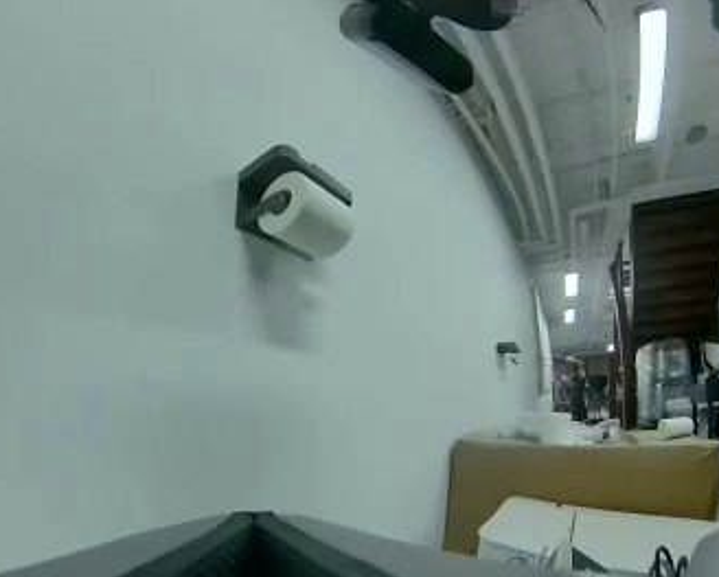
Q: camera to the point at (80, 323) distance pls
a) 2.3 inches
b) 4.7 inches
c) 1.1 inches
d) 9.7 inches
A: d
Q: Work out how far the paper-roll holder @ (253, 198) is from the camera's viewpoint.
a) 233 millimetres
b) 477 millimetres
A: b
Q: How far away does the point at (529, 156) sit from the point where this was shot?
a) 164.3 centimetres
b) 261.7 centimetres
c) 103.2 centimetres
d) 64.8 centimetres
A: b
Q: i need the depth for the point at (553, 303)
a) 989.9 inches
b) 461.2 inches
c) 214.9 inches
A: c
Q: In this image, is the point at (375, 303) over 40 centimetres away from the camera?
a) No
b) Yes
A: b
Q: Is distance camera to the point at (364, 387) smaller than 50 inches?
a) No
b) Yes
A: b
